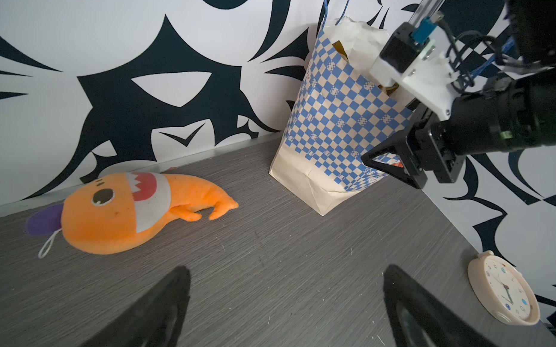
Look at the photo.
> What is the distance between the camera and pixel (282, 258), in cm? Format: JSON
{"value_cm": 38.0}
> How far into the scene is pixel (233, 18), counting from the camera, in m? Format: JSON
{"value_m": 0.305}
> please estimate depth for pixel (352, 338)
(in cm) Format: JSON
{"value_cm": 34.0}
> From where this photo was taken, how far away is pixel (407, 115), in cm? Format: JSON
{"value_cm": 24.7}
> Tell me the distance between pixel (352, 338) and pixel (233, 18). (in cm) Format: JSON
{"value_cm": 52.2}
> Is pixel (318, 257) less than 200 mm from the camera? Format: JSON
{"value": false}
